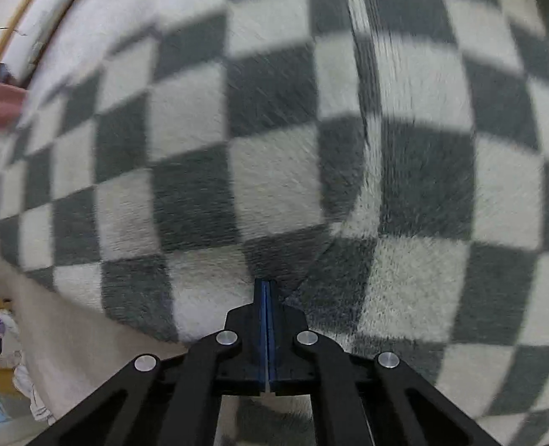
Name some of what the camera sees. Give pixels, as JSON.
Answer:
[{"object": "checkered sweater", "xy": [219, 138]}]

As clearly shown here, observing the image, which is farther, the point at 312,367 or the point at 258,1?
the point at 258,1

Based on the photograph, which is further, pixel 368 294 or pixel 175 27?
pixel 175 27

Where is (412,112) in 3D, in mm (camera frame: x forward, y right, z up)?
(104, 67, 53)

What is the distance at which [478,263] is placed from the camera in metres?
0.095

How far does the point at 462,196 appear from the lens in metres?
0.099

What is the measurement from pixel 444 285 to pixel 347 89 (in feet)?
0.337

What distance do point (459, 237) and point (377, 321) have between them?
55 mm

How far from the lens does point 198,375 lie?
0.055 metres

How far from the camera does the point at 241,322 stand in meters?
0.085

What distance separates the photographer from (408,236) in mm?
106

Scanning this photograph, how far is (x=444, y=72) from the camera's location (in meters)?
0.097

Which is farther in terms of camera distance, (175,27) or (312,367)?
(175,27)

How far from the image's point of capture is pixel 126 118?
14.4cm

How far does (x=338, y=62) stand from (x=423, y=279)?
111 millimetres

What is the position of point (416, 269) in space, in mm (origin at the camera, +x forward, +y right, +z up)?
(104, 65, -21)

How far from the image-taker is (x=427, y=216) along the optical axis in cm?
10.3
